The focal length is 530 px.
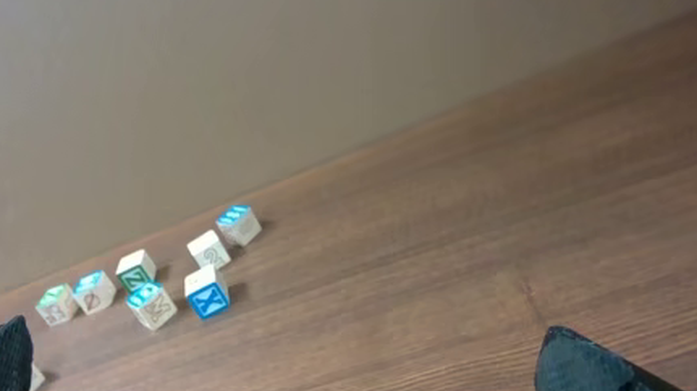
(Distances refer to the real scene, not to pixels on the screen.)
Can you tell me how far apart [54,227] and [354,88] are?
433 mm

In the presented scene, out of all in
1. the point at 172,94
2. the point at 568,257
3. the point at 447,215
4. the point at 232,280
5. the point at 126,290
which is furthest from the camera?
the point at 172,94

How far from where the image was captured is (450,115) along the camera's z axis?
2.014 ft

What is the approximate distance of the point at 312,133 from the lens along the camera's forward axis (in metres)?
0.630

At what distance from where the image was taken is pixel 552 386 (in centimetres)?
9.8

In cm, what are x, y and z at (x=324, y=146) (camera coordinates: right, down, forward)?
(-3.1, -6.0, 63.9)

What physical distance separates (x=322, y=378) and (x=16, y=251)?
1.752 feet

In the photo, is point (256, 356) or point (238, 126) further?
point (238, 126)

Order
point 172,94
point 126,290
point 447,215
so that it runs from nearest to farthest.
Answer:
point 447,215, point 126,290, point 172,94

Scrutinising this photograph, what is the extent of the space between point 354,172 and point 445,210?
152mm

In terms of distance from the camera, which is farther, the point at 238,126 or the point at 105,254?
the point at 105,254

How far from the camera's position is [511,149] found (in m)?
0.504

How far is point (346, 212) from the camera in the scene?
52.3 cm

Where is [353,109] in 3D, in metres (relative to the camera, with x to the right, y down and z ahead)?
(0.005, -0.103, 0.620)

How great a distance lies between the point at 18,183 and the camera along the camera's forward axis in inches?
24.50

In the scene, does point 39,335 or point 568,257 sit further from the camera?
point 39,335

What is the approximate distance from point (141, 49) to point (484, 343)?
0.463 meters

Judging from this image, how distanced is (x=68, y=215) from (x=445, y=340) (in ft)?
1.729

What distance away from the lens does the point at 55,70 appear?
0.560 m

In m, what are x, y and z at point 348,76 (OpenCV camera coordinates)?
(-0.001, -0.137, 0.601)

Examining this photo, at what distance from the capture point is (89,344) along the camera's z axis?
0.496m

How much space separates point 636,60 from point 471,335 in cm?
37.4

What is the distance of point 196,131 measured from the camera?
0.614 metres
